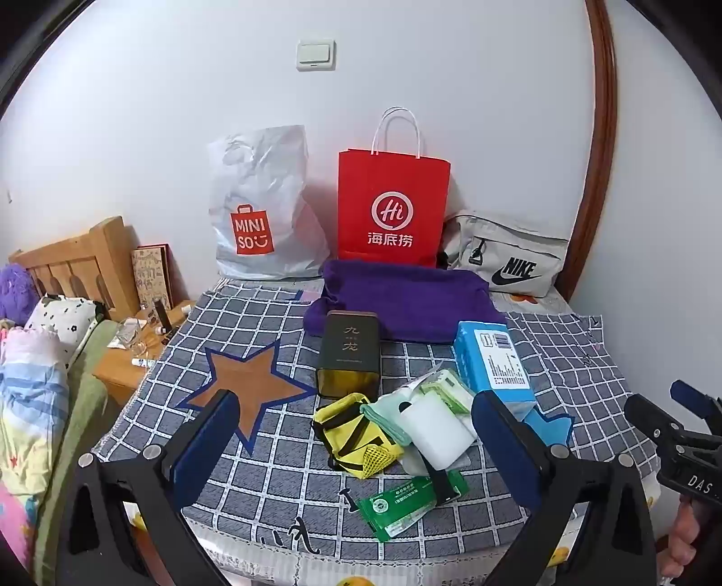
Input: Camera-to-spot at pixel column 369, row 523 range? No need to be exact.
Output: Around 228 mm
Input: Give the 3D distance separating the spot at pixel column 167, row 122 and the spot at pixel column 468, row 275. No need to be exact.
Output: Around 895 mm
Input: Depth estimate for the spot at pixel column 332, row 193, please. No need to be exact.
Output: Around 639 mm
